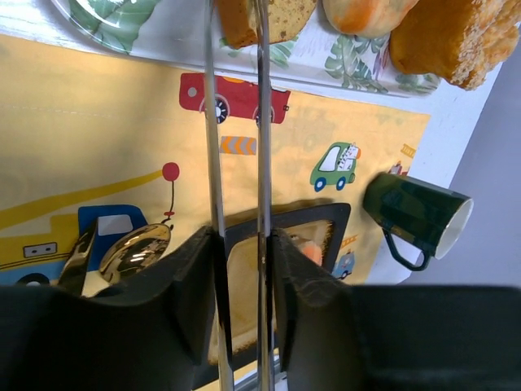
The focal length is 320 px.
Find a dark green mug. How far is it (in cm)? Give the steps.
Pixel: (413, 209)
Endpoints: (364, 208), (457, 238)
Span in pixels = √((457 - 364)² + (238 - 208)²) = 98 px
True span ≈ 12.1 cm
Distance from the camera = focal length × true span / span in pixels = 320 × 12.1 / 98 = 39.5 cm
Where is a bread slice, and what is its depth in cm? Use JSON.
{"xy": [457, 40], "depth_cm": 27.2}
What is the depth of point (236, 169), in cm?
26.5
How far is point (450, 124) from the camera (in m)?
0.540
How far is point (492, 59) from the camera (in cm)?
32.0
